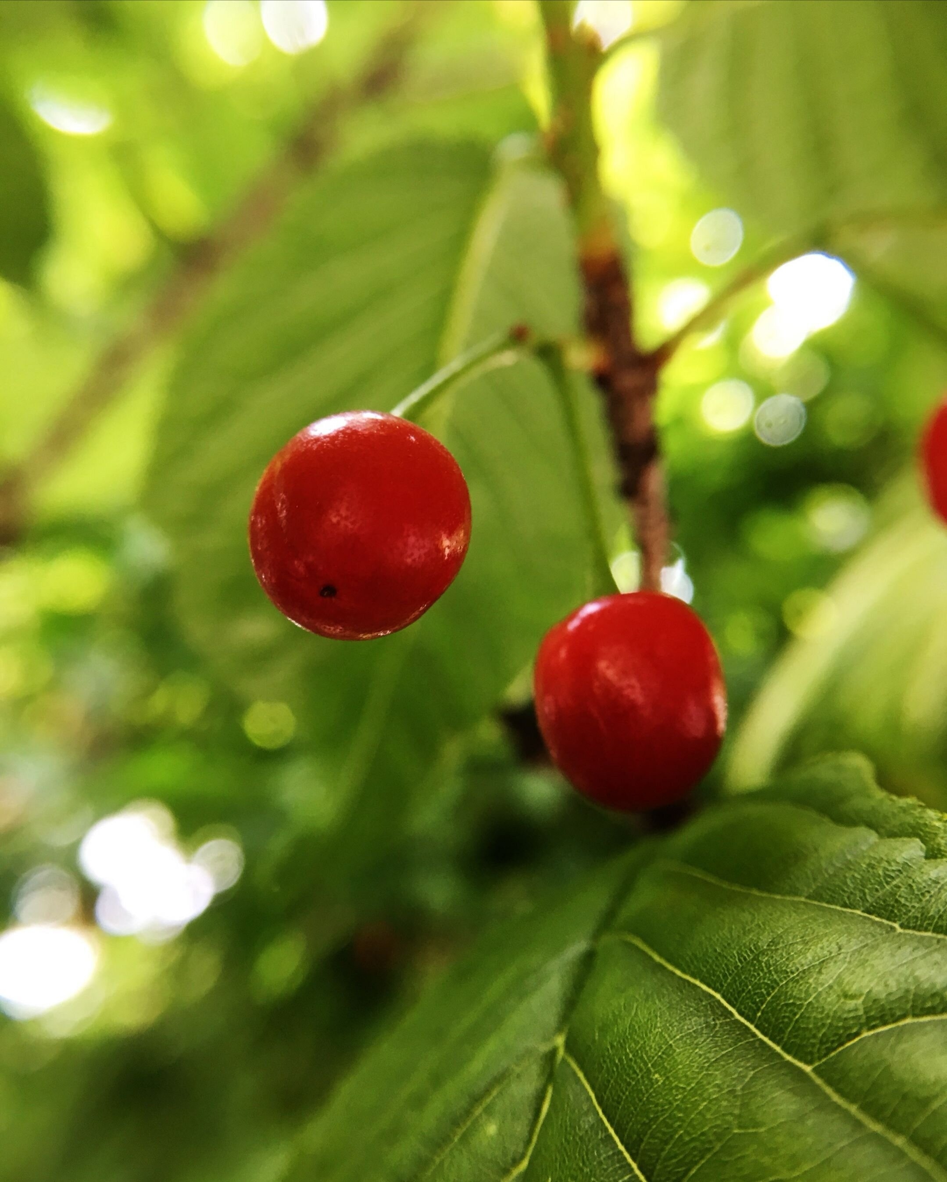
Please report the distance between the lens and the fruit stalk near (463, 370). Answer in millimeters.
100

How far away does the thin green stem near (583, 462) sit from the point where this was shot in millimeters?
108

Answer this for the image: pixel (527, 591) closer to the camera than the red cherry near (359, 524)?
no

